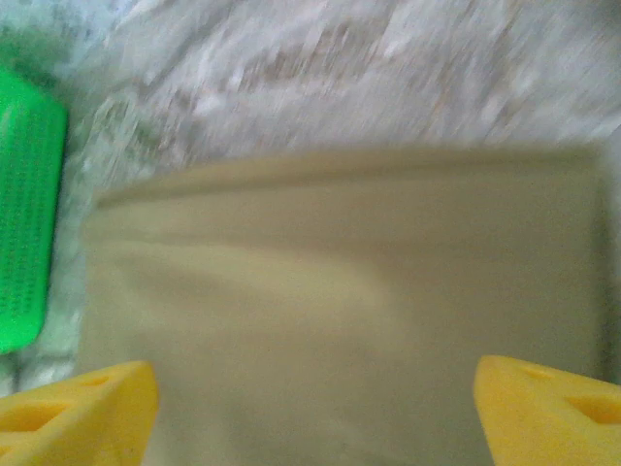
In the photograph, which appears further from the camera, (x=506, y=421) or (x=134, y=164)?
(x=134, y=164)

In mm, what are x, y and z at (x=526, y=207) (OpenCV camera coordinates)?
(89, -11, 156)

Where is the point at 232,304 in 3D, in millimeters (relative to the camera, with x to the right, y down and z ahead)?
(-53, 47, 251)

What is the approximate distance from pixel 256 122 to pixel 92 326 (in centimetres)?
25.9

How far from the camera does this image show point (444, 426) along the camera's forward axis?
0.161m

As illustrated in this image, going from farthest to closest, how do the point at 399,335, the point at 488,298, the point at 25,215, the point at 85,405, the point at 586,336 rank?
the point at 25,215 > the point at 399,335 > the point at 488,298 > the point at 586,336 > the point at 85,405

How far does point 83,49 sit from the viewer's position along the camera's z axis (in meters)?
0.481

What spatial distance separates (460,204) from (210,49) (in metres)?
0.255

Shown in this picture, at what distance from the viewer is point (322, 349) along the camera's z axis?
0.204 metres

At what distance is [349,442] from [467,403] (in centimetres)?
6.3

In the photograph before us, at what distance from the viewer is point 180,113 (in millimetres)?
329

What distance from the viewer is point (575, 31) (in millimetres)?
156

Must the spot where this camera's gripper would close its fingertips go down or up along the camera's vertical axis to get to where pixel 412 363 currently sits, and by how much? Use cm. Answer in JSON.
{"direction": "down", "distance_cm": 2.4}

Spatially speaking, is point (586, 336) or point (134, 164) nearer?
point (586, 336)

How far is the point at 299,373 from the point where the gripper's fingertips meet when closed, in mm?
125

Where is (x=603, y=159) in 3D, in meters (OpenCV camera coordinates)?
(0.111, -0.028, 0.143)

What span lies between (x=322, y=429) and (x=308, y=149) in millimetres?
158

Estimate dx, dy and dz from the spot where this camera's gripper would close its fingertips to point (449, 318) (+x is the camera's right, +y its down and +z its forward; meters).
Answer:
(0.060, 0.002, 0.074)

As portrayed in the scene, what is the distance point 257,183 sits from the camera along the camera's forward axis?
256 mm

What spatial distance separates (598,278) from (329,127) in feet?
0.500

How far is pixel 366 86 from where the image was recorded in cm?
21.5

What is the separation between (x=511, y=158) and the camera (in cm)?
16.2

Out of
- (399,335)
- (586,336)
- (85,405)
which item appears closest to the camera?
(85,405)

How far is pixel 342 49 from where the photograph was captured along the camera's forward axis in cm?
23.1

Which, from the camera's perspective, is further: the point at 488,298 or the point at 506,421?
the point at 488,298

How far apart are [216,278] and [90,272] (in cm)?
19.9

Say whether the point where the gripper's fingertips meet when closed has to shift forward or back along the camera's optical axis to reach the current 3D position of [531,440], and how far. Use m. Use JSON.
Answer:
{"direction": "back", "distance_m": 0.021}
